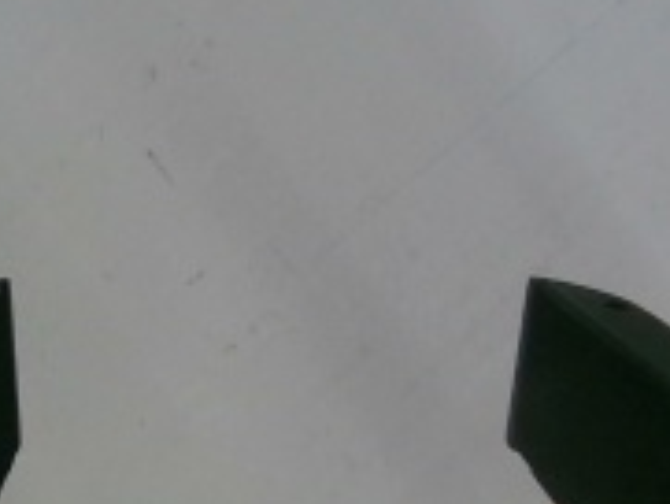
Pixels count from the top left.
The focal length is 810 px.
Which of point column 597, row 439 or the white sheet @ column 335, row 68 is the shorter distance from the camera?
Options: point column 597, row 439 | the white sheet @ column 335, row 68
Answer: point column 597, row 439
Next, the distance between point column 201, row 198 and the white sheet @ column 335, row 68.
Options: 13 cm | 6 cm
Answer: 6 cm
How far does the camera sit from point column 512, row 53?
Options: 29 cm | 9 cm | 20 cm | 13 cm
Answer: 29 cm
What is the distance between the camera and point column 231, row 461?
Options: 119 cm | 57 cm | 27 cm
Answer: 27 cm
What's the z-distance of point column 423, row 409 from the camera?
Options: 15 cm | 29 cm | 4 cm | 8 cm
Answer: 29 cm
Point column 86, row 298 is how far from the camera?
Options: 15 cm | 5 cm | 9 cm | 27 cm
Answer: 27 cm
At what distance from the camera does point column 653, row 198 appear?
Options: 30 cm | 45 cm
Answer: 30 cm
